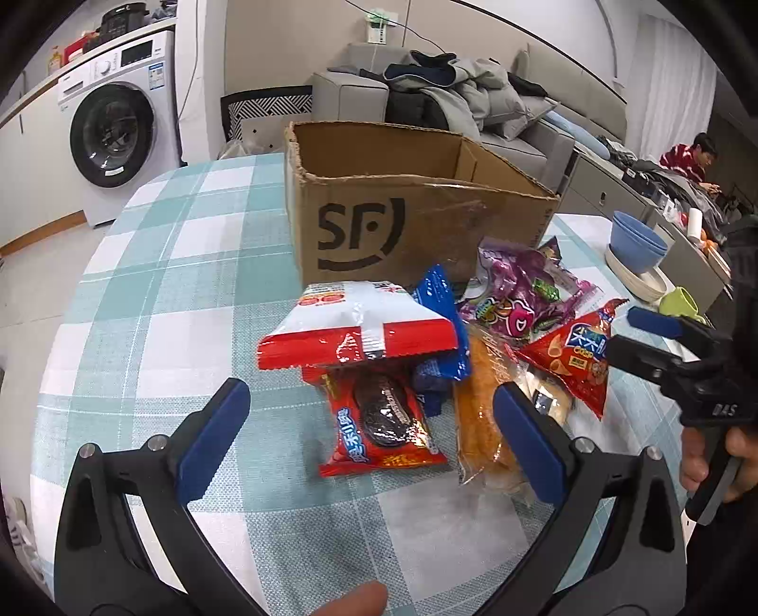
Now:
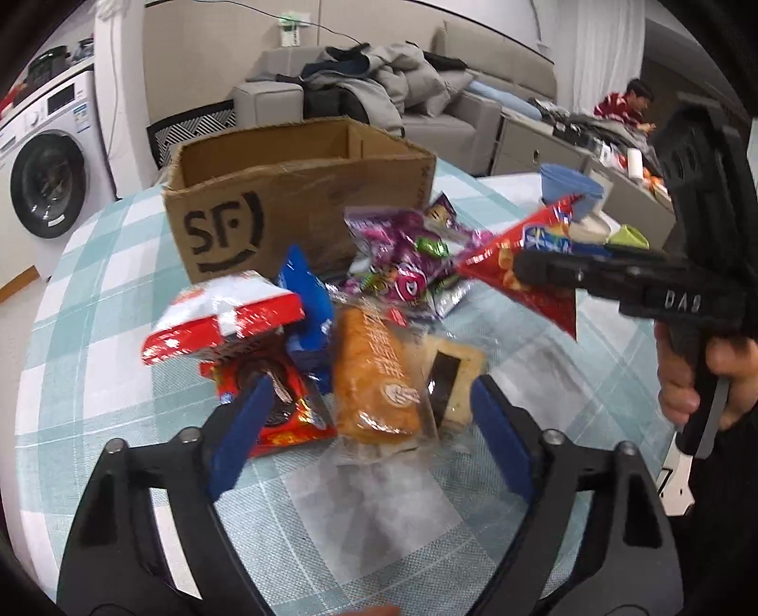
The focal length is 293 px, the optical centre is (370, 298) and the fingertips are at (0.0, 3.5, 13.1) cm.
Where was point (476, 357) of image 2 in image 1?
[563, 399]
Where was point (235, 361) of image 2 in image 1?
[351, 372]
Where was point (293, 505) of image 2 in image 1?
[385, 524]
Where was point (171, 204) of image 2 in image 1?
[309, 190]
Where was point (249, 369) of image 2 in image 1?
[368, 384]
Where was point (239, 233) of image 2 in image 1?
[374, 237]
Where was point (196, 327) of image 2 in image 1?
[334, 336]
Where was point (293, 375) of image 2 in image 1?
[412, 397]
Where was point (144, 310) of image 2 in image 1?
[225, 290]
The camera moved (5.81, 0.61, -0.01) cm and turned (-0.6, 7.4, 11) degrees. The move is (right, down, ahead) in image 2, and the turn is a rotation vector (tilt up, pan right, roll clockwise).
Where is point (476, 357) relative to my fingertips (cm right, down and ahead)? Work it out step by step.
Match in image 1: (563, 399)
Lens distortion: too large to triangulate
Depth by eye ≈ 18.4 cm
Right of the camera ≈ 7.1 cm
Down from the camera ≈ 3.9 cm
From the fingertips = (right, down, depth) - fingertips = (7.1, 3.9, 18.4) - (0.0, 3.5, 13.1) = (7.1, 0.4, 5.3) cm
Between the fingers? no
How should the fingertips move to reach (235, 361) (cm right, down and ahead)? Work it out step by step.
Match in image 1: (351, 372)
Lens distortion: too large to triangulate
Depth by eye ≈ 15.2 cm
Right of the camera ≈ -7.7 cm
Down from the camera ≈ 3.6 cm
From the fingertips = (right, down, depth) - fingertips = (-7.7, 3.6, 15.2) - (0.0, 3.5, 13.1) = (-7.7, 0.1, 2.1) cm
Between the fingers? no
